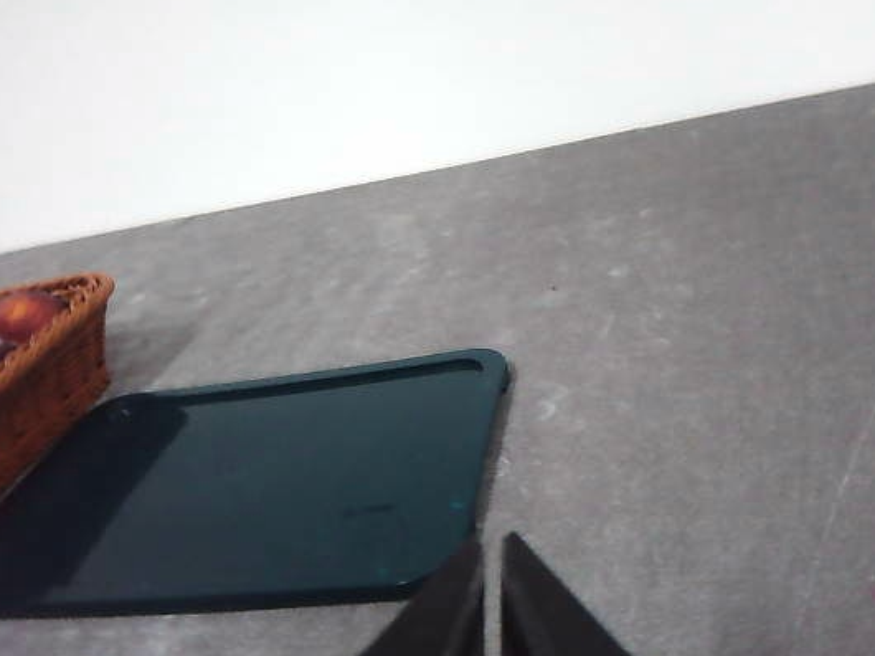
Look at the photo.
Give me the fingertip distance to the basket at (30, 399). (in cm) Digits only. 40.4
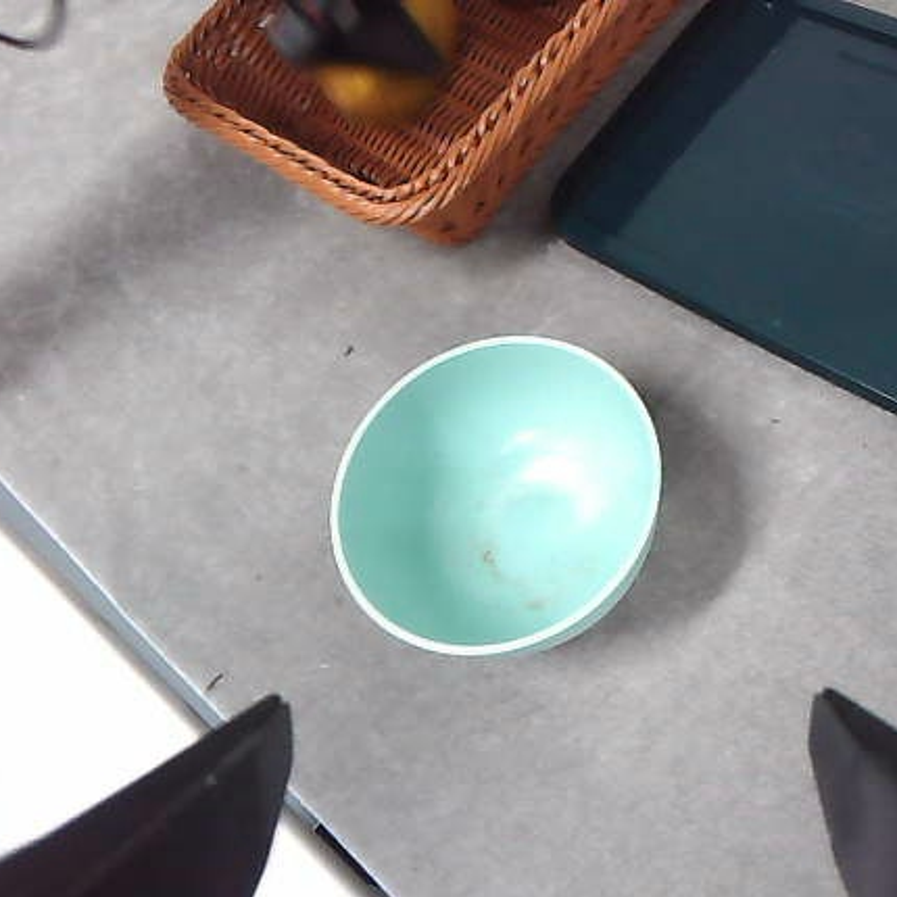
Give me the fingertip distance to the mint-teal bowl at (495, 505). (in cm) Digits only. 26.0
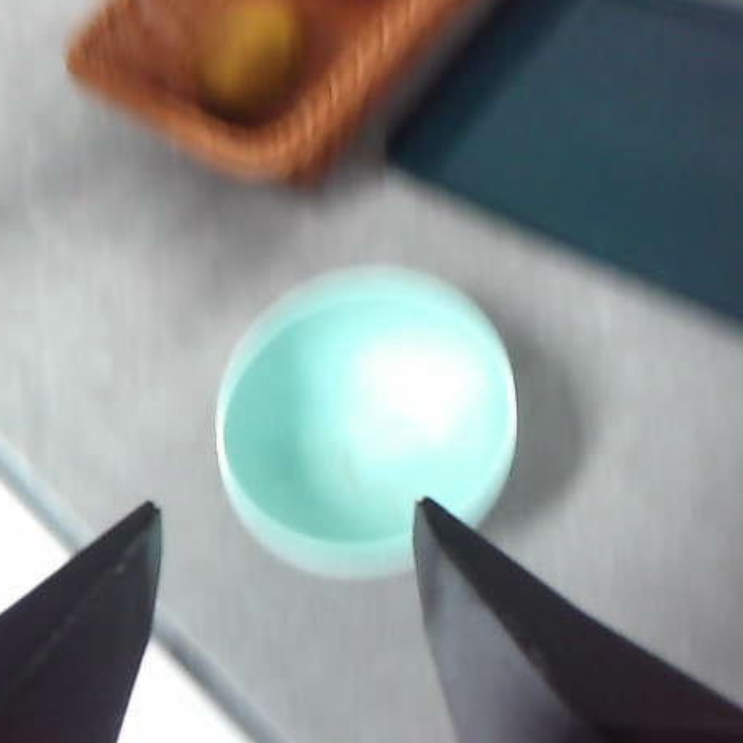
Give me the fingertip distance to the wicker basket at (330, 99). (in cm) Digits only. 27.4
